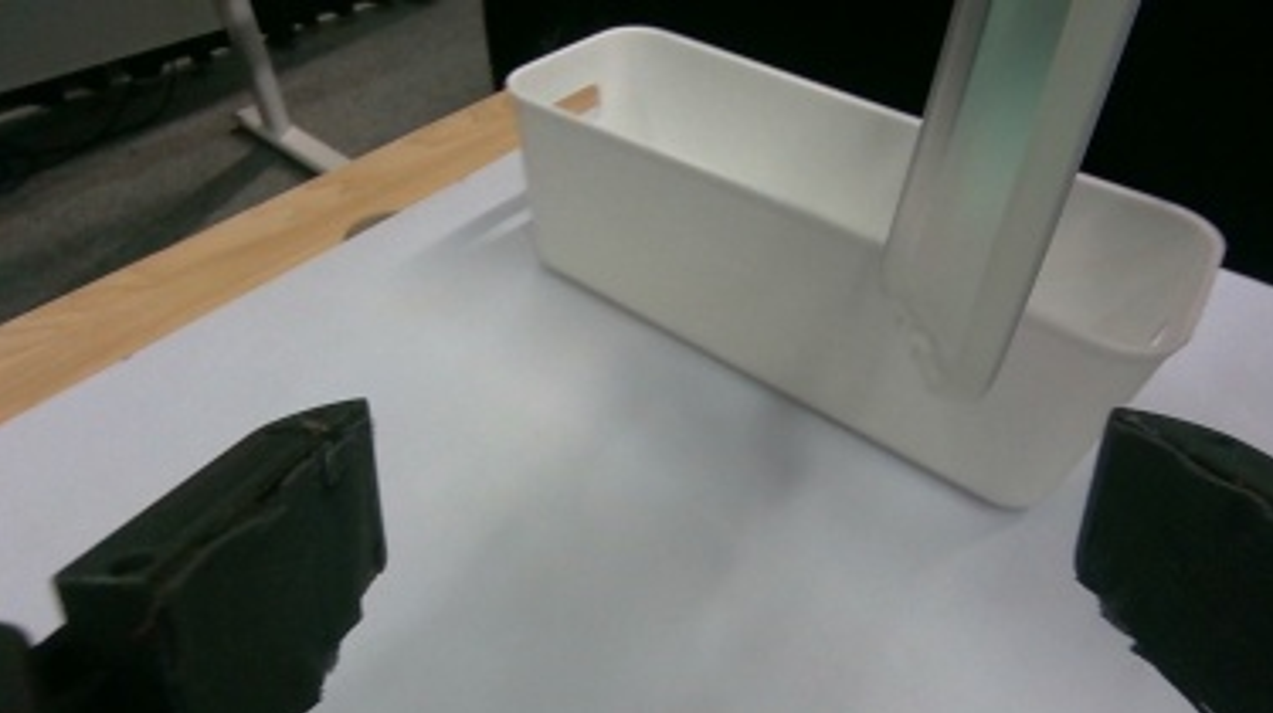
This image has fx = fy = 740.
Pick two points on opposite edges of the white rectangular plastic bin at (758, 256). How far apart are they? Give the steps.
Real size: about 12.8 cm
Opposite edges: (788, 393), (885, 110)
Apparent size = sqrt((885 - 788)^2 + (393 - 110)^2) = 299 px
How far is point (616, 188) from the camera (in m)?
0.307
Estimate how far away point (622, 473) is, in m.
0.296
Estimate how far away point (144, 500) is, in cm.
27.6
